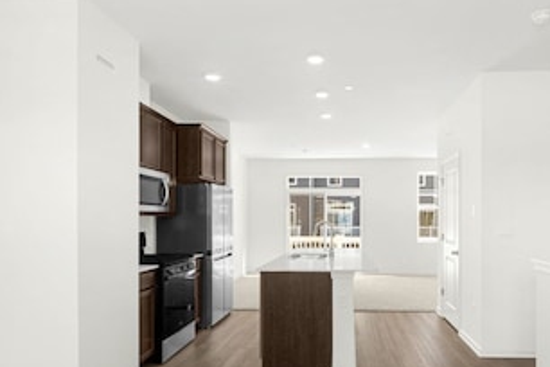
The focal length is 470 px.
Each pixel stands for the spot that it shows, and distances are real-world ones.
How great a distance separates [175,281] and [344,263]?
1.66 m

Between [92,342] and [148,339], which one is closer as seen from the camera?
[92,342]

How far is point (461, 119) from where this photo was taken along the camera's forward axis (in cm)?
527

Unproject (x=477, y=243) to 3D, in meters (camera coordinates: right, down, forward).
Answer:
(2.03, 0.61, 4.46)

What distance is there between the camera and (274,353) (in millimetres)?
4032

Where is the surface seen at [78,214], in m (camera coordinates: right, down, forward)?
(-1.21, 0.22, 3.14)

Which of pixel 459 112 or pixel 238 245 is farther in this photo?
pixel 238 245

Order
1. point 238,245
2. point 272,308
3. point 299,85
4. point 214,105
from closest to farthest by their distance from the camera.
point 272,308
point 299,85
point 214,105
point 238,245

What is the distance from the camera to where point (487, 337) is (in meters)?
4.23

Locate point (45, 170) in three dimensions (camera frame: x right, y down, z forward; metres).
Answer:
(-1.40, -0.06, 3.18)

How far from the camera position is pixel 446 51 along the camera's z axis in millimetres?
3925

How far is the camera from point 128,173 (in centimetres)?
388

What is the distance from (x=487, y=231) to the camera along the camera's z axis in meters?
4.33

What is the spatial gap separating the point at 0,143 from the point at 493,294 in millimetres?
4146

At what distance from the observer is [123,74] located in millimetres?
3798

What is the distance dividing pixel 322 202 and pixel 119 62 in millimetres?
7619

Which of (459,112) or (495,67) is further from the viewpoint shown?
(459,112)

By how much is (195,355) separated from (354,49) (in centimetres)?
321

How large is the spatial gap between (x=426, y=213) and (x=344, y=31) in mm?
7629

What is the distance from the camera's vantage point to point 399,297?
7.50 metres

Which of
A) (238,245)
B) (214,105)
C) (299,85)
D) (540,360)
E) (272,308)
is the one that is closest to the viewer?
(540,360)

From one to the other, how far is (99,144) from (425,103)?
384 cm

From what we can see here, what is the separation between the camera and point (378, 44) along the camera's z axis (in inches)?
152
